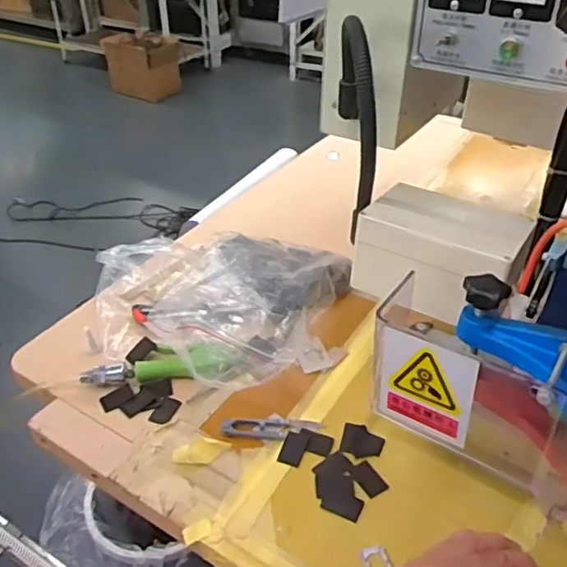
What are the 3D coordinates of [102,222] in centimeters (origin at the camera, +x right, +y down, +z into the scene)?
(-71.9, -24.3, 232.8)

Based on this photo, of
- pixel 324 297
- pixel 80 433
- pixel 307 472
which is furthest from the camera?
pixel 324 297

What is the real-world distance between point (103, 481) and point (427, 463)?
31.2 cm

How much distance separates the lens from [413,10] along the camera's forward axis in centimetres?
59.3

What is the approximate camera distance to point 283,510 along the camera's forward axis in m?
0.52

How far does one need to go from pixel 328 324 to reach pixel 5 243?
6.083 ft

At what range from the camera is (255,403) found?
62.4 cm

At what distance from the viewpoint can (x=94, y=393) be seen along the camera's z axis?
63.5 centimetres

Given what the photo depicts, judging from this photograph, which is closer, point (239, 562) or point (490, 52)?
point (239, 562)

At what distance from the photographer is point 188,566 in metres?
1.02

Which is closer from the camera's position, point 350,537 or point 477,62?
point 350,537

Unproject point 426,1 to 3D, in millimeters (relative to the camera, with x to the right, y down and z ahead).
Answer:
(142, -279, 581)

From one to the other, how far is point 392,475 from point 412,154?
721mm

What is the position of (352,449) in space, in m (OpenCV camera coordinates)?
(0.066, 0.160, 0.568)

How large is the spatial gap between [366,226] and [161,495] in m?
0.33

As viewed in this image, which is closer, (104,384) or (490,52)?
(490,52)

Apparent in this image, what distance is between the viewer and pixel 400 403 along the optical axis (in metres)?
0.51

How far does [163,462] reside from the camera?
56.8 cm

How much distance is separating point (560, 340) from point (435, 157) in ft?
2.37

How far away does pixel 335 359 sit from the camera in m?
0.68

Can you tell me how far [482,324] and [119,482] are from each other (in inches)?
14.27

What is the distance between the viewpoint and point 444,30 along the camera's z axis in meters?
0.59

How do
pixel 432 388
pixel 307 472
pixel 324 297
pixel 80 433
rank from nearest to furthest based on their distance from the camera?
pixel 432 388 → pixel 307 472 → pixel 80 433 → pixel 324 297
